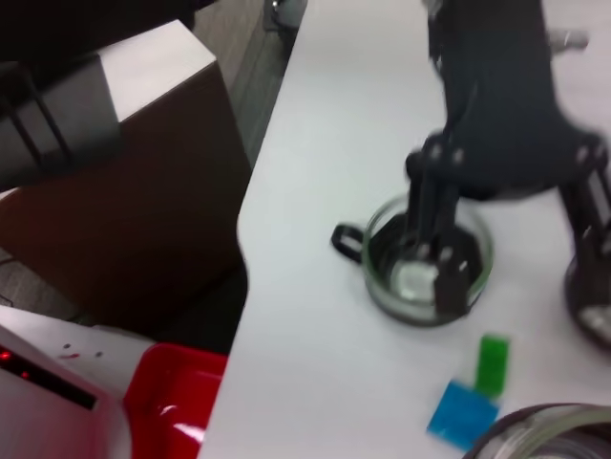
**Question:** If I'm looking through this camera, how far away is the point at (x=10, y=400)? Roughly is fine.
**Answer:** approx. 561 millimetres

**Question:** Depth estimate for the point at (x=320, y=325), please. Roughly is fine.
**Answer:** approx. 364 millimetres

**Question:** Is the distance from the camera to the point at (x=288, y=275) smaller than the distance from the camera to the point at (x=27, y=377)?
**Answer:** yes

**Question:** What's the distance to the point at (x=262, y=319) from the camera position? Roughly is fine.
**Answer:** approx. 369 millimetres

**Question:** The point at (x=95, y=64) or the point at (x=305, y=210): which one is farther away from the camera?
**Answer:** the point at (x=95, y=64)

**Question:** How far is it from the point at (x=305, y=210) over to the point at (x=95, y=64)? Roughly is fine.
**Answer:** approx. 495 millimetres

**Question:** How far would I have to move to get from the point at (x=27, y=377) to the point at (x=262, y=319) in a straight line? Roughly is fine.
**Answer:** approx. 340 millimetres

